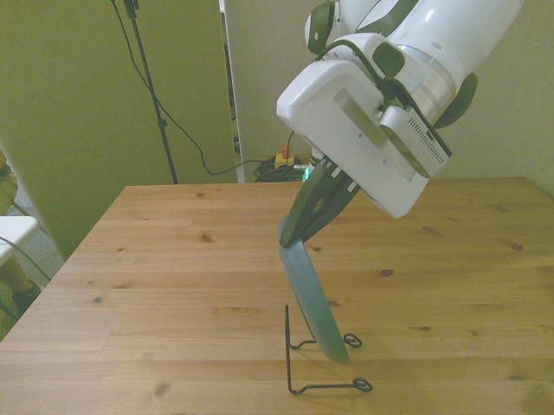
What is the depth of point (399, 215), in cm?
38.9
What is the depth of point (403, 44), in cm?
31.8
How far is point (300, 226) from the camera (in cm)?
34.9
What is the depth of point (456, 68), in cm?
31.2
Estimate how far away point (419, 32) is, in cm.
31.7
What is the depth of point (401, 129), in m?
0.326
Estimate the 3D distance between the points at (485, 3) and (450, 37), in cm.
4.0
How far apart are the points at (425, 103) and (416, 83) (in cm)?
2.1
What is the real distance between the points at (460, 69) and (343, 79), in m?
0.118
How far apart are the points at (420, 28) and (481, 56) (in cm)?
6.5
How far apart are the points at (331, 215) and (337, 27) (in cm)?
52.9
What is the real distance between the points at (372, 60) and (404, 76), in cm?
3.6
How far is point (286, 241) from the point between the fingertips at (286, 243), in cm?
1.5
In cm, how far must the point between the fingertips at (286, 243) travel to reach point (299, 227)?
2.7
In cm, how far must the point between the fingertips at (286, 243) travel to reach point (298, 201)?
4.8
